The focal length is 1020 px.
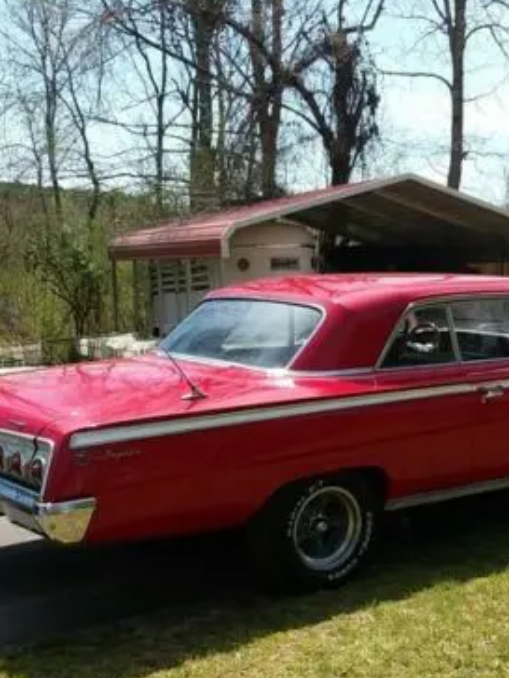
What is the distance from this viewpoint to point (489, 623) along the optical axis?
465 cm

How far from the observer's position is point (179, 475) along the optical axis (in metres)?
4.67

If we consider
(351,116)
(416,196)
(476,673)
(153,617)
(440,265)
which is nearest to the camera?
(476,673)

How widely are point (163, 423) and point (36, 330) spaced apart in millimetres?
13491

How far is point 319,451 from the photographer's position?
16.8 feet

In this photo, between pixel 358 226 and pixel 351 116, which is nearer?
pixel 358 226

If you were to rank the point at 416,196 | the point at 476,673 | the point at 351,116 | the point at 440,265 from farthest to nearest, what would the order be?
the point at 351,116
the point at 440,265
the point at 416,196
the point at 476,673

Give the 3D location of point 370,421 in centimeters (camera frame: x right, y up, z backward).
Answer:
(61, -44, -531)

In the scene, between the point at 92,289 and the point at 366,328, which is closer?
the point at 366,328

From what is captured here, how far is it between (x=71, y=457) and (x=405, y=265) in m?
12.3

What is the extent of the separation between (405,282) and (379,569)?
1702 millimetres

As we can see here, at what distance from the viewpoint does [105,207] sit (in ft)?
70.7

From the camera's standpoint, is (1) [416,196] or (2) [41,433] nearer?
(2) [41,433]

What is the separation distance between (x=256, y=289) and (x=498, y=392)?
1.62m

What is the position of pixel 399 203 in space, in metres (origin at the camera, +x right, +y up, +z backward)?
(1.95, 1.81, -13.61)

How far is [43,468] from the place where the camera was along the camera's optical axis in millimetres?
4466

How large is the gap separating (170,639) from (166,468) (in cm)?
78

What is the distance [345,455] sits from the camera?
522 cm

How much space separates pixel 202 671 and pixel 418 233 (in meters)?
11.8

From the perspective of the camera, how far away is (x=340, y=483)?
529 cm

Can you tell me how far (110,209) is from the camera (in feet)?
69.2

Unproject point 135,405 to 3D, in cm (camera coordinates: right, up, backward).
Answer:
(-56, -31, -483)

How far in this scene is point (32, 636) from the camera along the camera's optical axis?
4718 millimetres
